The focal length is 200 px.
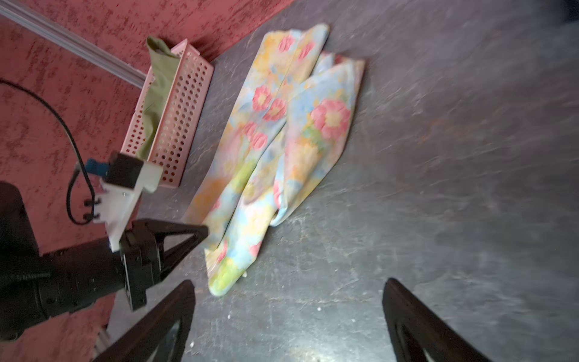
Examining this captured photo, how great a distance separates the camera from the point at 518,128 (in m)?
0.17

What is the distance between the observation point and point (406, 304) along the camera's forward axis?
77 mm

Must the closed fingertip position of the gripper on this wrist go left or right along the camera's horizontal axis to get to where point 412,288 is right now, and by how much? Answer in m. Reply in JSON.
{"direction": "right", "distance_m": 0.114}

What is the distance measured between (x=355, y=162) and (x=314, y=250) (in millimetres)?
110

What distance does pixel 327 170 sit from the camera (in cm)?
25.3

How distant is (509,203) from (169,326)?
0.23 meters

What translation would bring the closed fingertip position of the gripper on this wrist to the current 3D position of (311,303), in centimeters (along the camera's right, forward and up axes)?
(3.0, 13.9, -8.6)

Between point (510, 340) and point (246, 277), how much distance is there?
270 millimetres

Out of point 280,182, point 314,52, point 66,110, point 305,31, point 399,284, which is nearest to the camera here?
point 399,284

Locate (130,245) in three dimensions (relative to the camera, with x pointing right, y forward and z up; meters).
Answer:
(-0.158, 0.207, -0.066)

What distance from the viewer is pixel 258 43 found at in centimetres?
43.9

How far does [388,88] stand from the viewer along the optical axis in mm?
240

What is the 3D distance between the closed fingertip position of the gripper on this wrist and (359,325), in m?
0.15

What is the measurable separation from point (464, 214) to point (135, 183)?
31.4 centimetres

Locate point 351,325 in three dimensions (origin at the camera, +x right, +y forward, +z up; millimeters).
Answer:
(66, 204, -140)

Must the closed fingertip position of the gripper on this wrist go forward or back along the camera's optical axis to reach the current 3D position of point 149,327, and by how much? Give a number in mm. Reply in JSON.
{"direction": "back", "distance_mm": 27}

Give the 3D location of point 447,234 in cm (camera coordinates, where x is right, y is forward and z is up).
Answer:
(14.0, 17.6, -4.7)

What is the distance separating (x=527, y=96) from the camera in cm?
16.6

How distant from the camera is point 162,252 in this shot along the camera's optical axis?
25.0cm

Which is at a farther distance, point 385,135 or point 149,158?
point 149,158

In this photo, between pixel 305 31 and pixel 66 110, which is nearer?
pixel 305 31

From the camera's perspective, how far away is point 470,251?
16.5cm

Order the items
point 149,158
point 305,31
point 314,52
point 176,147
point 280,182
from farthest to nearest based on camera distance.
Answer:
point 176,147
point 149,158
point 305,31
point 314,52
point 280,182

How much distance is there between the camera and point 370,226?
0.21m

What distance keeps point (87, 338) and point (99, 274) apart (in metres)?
0.62

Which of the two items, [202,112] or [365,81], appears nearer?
[365,81]

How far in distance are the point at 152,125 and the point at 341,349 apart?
689 millimetres
